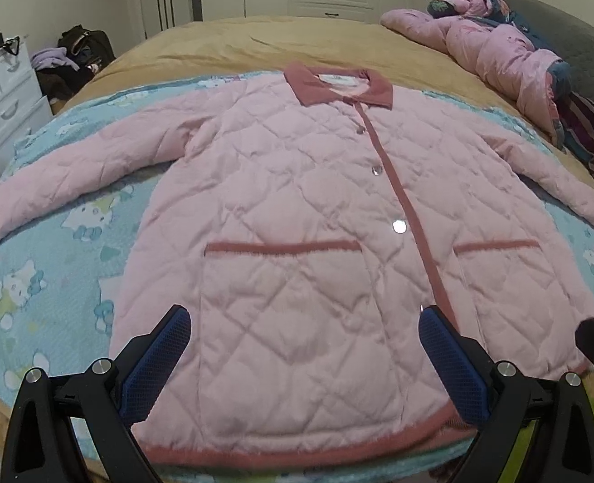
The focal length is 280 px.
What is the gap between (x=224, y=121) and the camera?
39.0 cm

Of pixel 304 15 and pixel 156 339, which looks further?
pixel 304 15

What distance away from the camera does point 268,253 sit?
245 millimetres

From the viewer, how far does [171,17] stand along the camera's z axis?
2.002 m

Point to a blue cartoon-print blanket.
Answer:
(44, 262)

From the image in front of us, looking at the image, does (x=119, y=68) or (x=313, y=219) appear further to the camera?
(x=119, y=68)

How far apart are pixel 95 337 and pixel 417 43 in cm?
167.4

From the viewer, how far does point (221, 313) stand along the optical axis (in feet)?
0.690

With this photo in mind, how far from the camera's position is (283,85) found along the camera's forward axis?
0.471 metres

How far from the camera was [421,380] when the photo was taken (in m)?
0.184

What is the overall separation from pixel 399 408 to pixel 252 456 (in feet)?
0.374

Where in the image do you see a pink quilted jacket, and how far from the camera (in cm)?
(304, 225), 27.0 cm

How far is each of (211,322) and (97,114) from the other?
0.592m

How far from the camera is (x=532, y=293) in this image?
0.688ft

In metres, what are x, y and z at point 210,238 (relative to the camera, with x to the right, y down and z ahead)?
(-0.081, -0.003, 0.253)

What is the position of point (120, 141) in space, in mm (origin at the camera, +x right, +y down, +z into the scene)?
(-275, -152, 352)

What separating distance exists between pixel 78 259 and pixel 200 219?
17.3 cm

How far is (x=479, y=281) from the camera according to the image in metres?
0.230

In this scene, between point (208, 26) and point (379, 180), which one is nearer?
point (379, 180)
